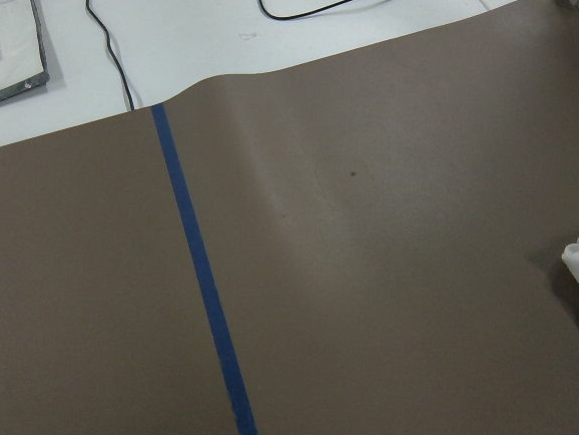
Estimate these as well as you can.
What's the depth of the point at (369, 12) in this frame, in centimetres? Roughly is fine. 58 centimetres.
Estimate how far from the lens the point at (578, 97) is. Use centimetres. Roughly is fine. 36 centimetres.
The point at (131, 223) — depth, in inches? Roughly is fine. 13 inches.
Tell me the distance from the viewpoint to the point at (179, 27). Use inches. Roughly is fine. 23 inches.
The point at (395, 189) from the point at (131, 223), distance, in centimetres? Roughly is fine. 18 centimetres.
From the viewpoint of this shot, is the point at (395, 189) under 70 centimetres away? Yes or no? Yes.
